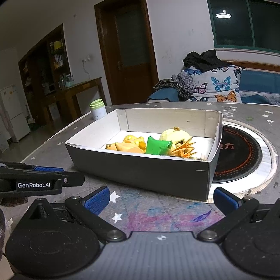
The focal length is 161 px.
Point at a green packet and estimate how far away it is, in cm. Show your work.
Position in the image: (157, 146)
Edge pixels: (146, 144), (170, 148)
Apparent size = sqrt((170 - 146)^2 + (148 - 144)^2) = 24 px
True size: about 4.1 cm
Depth = focal length * true size / apparent size = 161 * 4.1 / 24 = 27.5 cm
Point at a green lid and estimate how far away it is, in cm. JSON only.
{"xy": [96, 103], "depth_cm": 58.9}
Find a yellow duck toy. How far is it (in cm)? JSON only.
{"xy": [127, 145], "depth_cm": 26.5}
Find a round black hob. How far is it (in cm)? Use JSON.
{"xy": [239, 155], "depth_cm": 30.1}
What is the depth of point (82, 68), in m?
2.26
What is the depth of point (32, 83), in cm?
282.3
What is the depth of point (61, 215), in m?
0.08
